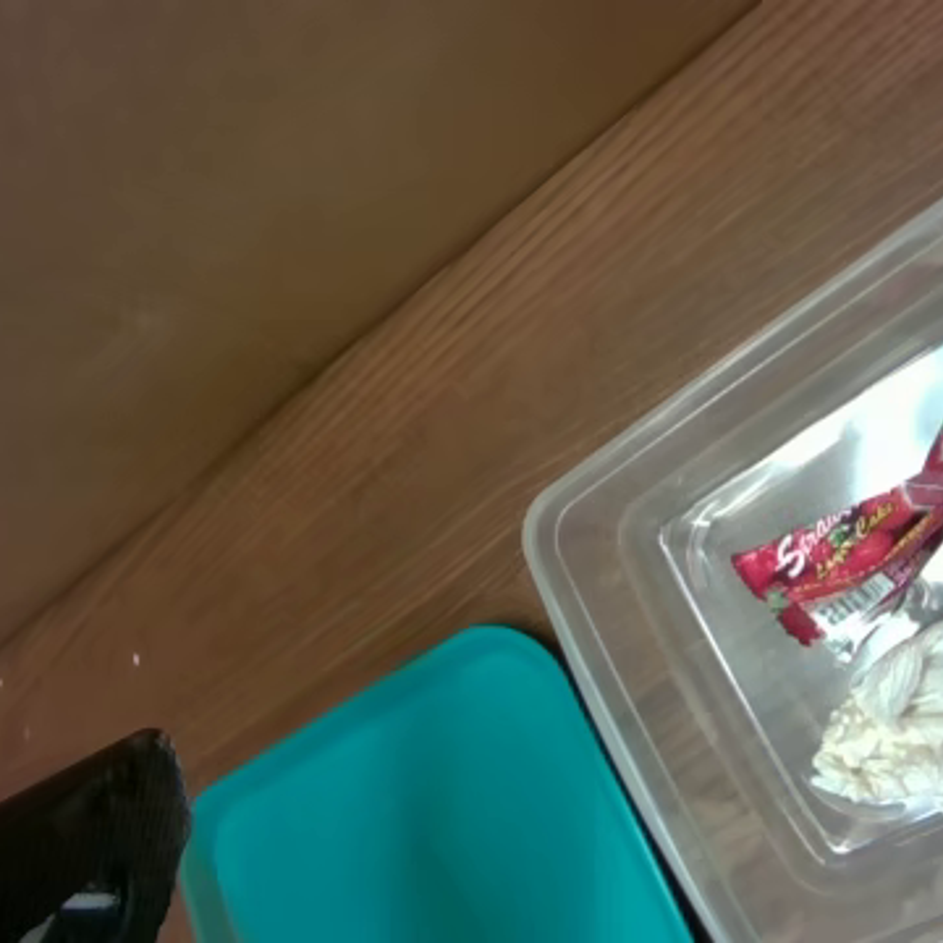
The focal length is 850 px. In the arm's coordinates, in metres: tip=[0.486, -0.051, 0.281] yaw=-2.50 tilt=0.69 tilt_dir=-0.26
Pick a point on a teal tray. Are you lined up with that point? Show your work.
Teal tray: pixel (428, 823)
Where the gripper would land, going straight down: (897, 615)
Gap right in the picture ≈ -0.240 m
Gap up in the picture ≈ -0.121 m
Picture right, in the arm's axes = (cos(yaw), sin(yaw)) = (cos(-2.50), sin(-2.50)) = (-0.801, -0.598)
Picture up, in the arm's axes = (-sin(yaw), cos(yaw)) = (0.598, -0.801)
Move = gap right × picture right + gap up × picture up = -0.240 × (-0.801, -0.598) + (-0.121) × (0.598, -0.801) = (0.120, 0.240) m
New position = tip + move = (0.486, -0.051) + (0.120, 0.240) = (0.606, 0.189) m
Length of the move = √(0.120² + 0.240²) = 0.268 m
Lined up (within 0.02 m)? 0.268 ≥ 0.02, so no
